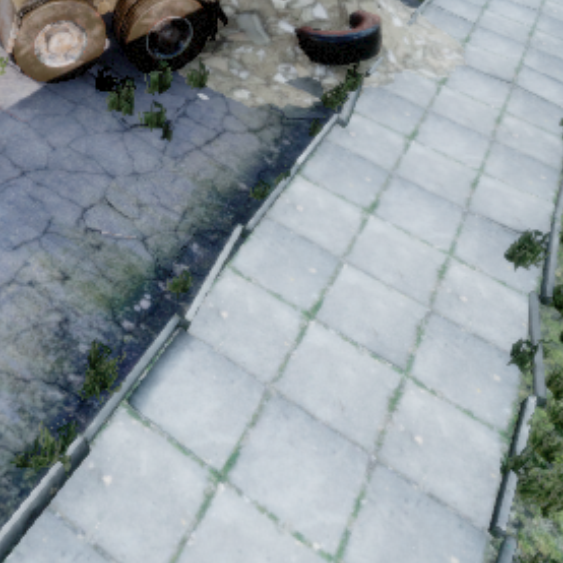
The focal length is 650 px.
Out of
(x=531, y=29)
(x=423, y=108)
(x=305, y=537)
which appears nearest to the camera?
(x=305, y=537)

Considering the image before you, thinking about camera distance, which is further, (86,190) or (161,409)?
(86,190)

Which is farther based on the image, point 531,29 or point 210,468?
point 531,29

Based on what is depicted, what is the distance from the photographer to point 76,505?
16.9ft

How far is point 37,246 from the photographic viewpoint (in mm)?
6429

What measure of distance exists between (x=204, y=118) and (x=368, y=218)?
2490 millimetres

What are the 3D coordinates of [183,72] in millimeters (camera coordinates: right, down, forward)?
(-1409, -3066, 9145)

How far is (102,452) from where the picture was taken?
5466 millimetres

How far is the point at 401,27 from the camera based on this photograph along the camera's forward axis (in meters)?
11.4

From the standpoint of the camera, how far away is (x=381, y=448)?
644 centimetres

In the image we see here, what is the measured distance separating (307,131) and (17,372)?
17.6 ft

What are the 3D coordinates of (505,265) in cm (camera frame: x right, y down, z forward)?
(254, -30, 863)

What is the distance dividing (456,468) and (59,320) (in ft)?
12.2

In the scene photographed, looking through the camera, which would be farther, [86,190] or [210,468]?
[86,190]

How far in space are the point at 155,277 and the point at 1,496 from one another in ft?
8.30

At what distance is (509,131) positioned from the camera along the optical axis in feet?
35.5

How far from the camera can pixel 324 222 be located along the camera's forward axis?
8090 mm

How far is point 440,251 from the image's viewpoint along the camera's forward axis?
8425 mm

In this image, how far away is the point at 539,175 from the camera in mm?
10193

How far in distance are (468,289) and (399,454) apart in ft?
8.00

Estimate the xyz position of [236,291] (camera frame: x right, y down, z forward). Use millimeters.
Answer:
(-502, 70, 6975)

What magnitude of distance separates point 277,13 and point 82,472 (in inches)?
303

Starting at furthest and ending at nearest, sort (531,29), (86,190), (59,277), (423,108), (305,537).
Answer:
(531,29)
(423,108)
(86,190)
(59,277)
(305,537)
